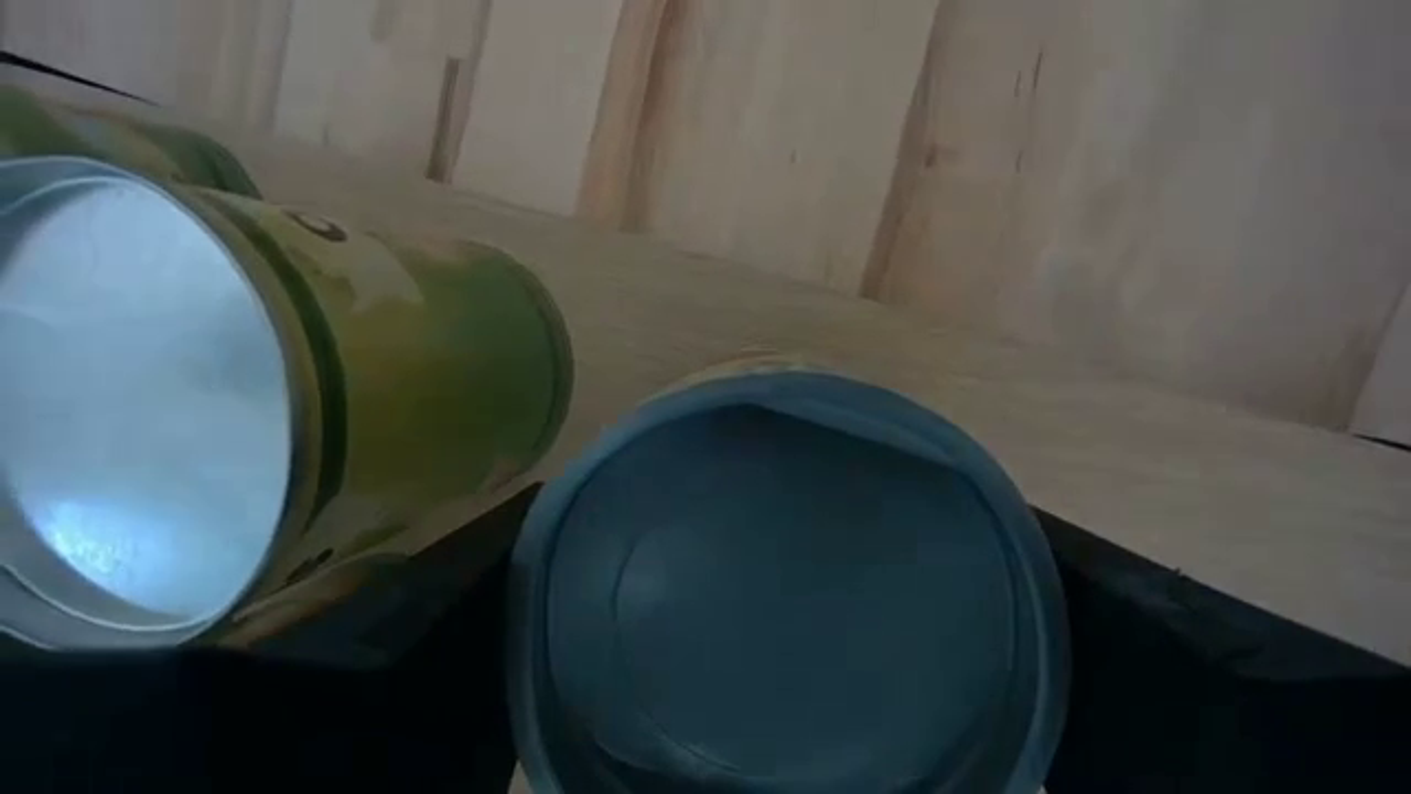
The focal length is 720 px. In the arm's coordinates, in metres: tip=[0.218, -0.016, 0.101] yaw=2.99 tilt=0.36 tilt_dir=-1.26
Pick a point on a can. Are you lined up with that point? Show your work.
Can: at (783, 583)
Spot straight below the gripper: (776, 529)
Gap right in the picture ~ 0.002 m
Gap up in the picture ~ -0.003 m
Picture right, in the arm's axes = (cos(yaw), sin(yaw)) = (cos(2.99), sin(2.99)) = (-0.989, 0.151)
Picture up, in the arm's axes = (-sin(yaw), cos(yaw)) = (-0.151, -0.989)
Move = gap right * picture right + gap up * picture up = 0.002 * (-0.989, 0.151) + (-0.003) * (-0.151, -0.989) = (-0.002, 0.003) m
Goal = tip + move = (0.218, -0.016) + (-0.002, 0.003) = (0.216, -0.013) m
Length of the move = sqrt((-0.002)**2 + 0.003**2) = 0.004 m
Lined up (within 0.02 m)? 0.004 < 0.02, so yes
